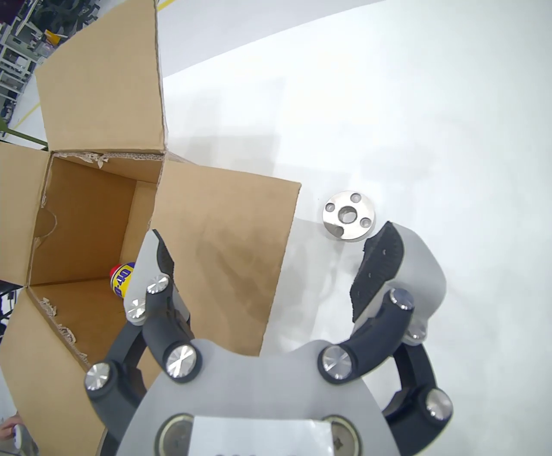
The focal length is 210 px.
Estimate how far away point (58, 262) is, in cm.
36.1
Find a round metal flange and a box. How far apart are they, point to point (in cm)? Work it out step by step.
Round metal flange: at (347, 214), depth ≈ 24.9 cm
Box: at (79, 206), depth ≈ 37.5 cm
Gap in the image plane ≈ 44.6 cm
Depth gap = 37.5 - 24.9 = 12.6 cm
Total distance = √(gap in the image plane² + depth gap²) = √(44.6² + 12.6²) = 46.3 cm
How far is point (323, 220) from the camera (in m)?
0.25
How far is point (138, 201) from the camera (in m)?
0.45
